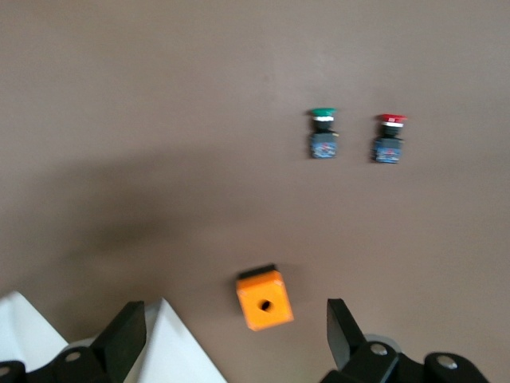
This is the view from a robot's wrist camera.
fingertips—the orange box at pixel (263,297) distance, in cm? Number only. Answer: 36.0
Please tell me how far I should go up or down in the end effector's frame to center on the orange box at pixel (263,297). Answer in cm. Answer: down: 15.0
